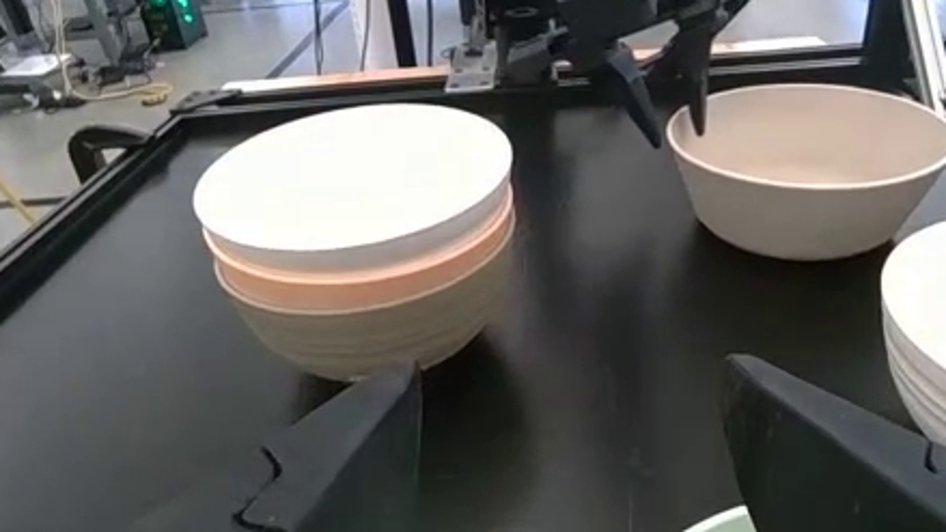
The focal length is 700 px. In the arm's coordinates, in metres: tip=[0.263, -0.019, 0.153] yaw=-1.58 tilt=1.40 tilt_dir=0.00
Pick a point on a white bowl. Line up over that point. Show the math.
White bowl: at (345, 192)
Going straight down, the gripper lands: below the image
Gap right in the image ≈ -0.098 m
Gap up in the image ≈ 0.234 m
Image right, in the arm's axes = (cos(yaw), sin(yaw)) = (cos(-1.58), sin(-1.58)) = (-0.009, -1.000)
Image up, in the arm's axes = (-sin(yaw), cos(yaw)) = (1.000, -0.009)
Move = gap right × image right + gap up × image up = -0.098 × (-0.009, -1.000) + 0.234 × (1.000, -0.009) = (0.235, 0.096) m
New position = tip + move = (0.263, -0.019) + (0.235, 0.096) = (0.498, 0.077) m
Length of the move = √(0.235² + 0.096²) = 0.254 m
Lined up to begin with (within 0.02 m)? 0.254 ≥ 0.02, so no
